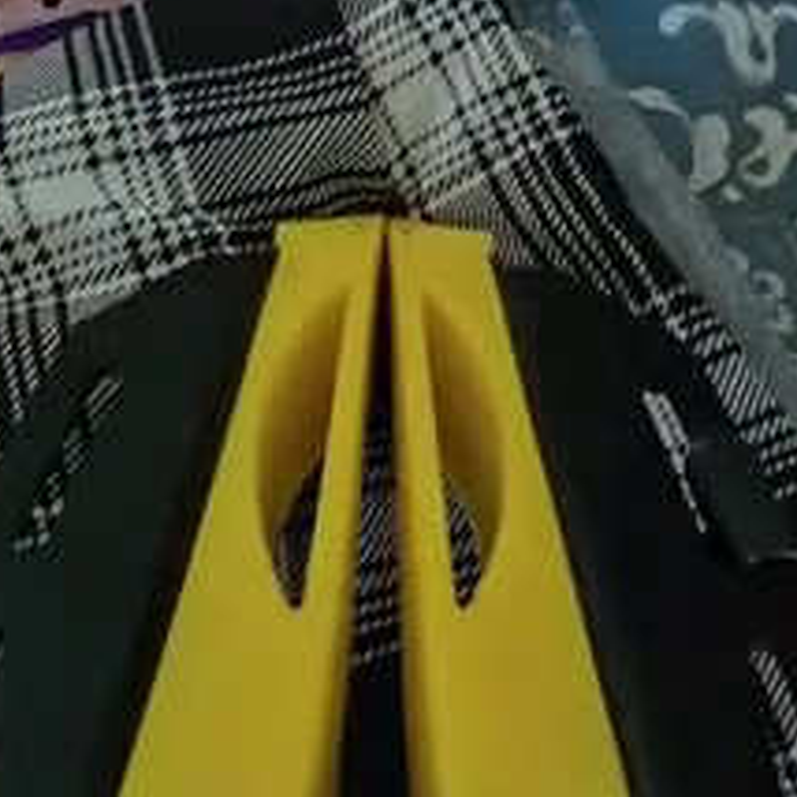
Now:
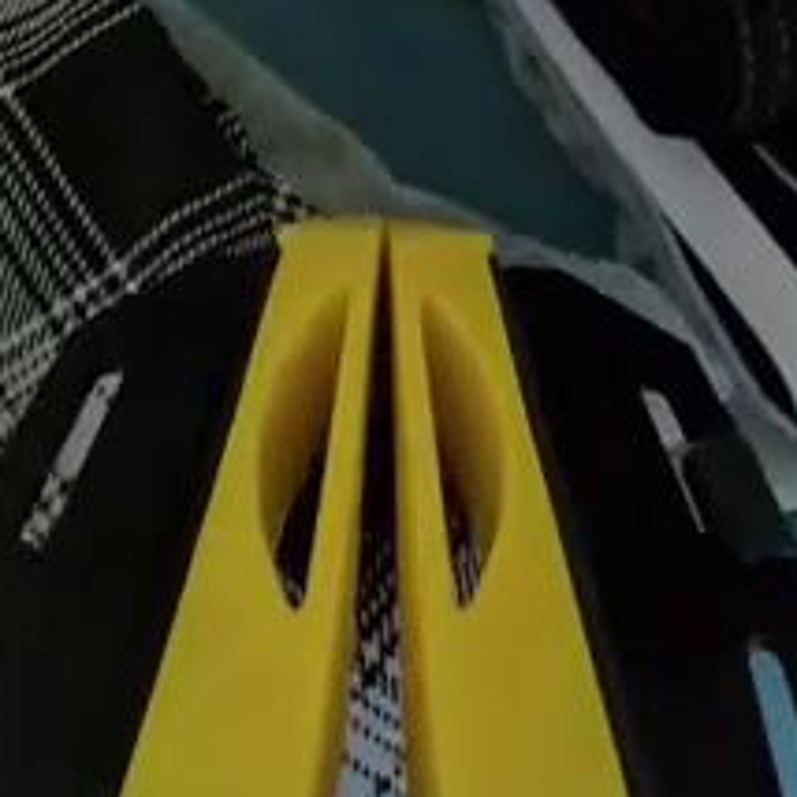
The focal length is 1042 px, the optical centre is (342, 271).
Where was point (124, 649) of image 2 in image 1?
on the gripper
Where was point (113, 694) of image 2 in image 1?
on the gripper
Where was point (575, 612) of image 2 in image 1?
on the gripper
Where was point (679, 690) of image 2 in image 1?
on the gripper
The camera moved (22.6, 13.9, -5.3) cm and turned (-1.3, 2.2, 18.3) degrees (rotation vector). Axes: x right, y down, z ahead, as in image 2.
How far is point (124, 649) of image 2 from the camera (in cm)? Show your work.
In image 1: it moves with the camera, so can't triangulate
Depth ~ 7.3 cm
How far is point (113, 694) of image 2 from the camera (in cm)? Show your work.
In image 1: it moves with the camera, so can't triangulate
Depth ~ 7.0 cm
